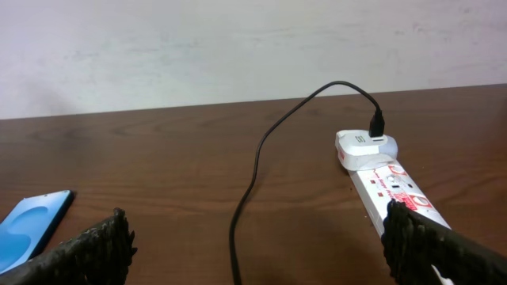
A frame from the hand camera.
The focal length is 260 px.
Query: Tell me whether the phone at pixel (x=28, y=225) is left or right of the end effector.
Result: Left.
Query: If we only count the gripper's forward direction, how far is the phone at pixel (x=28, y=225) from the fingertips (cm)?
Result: 17.8cm.
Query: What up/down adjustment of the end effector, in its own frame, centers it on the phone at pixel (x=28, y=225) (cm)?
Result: Down by 16.2cm.
